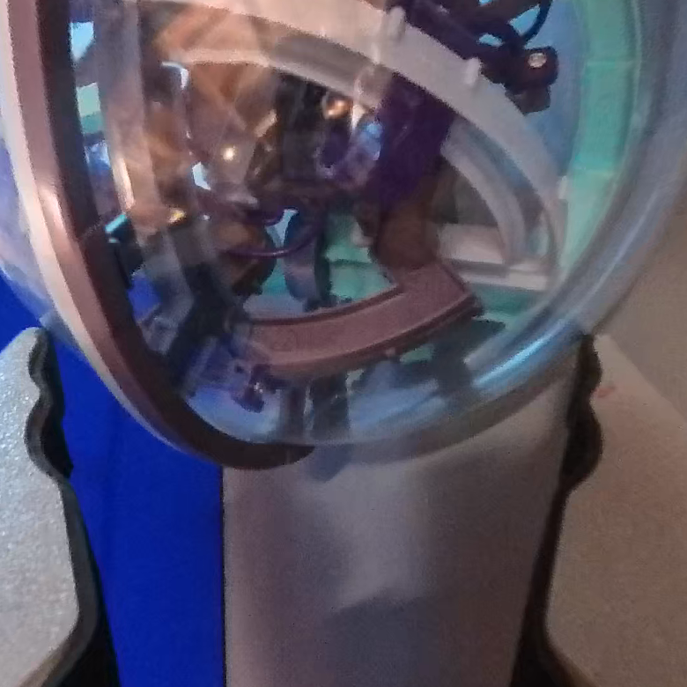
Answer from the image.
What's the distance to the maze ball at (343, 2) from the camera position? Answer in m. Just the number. 0.090
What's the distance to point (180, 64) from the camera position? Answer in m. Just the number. 0.087
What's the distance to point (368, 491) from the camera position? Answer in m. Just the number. 0.210
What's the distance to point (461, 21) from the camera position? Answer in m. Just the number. 0.094
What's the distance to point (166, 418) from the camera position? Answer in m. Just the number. 0.101
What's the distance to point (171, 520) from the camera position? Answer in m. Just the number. 0.228
